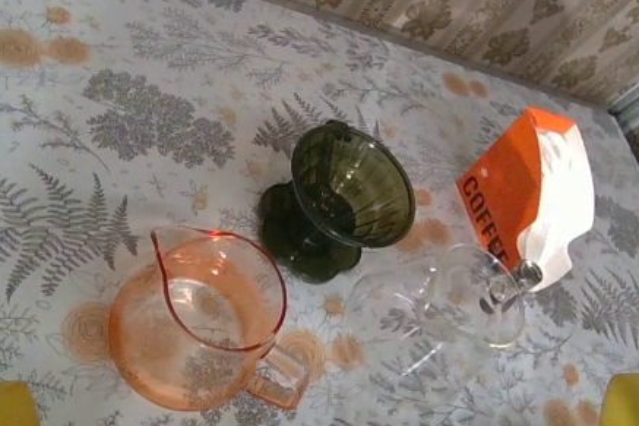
If the image is covered over from the bottom upward, is the orange-and-white packet at x=528, y=193 hidden before the orange pitcher?
No.
Suppose the picture is mirrored top-to-bottom. Is the orange-and-white packet at x=528, y=193 then to the right or left of the orange pitcher?
Right.
A robot computes the horizontal offset from the orange-and-white packet at x=528, y=193 to the orange pitcher in image pixels, with x increasing rightward. Is that offset negative or positive?
Negative.
